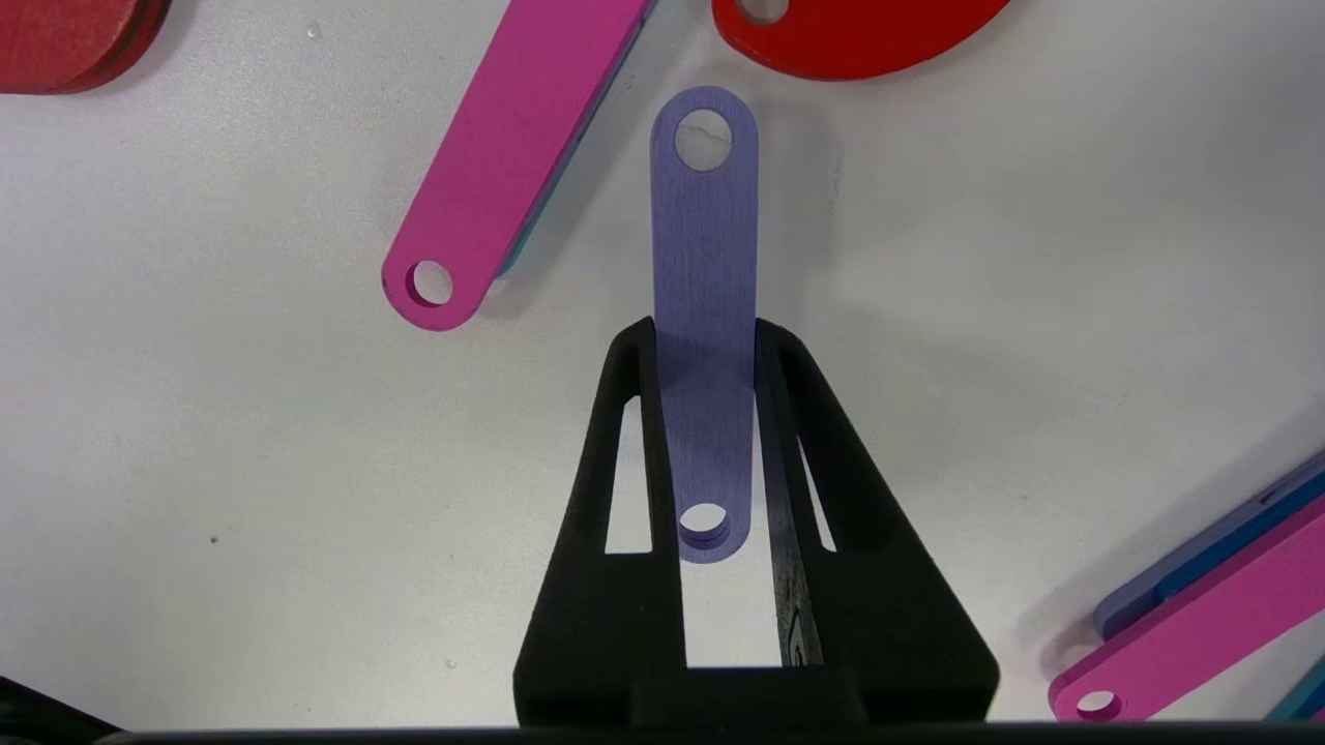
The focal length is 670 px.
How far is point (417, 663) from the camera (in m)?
0.18
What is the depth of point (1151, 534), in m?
0.15
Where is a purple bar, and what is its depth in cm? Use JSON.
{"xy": [703, 309], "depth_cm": 11.9}
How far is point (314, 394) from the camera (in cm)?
15.6
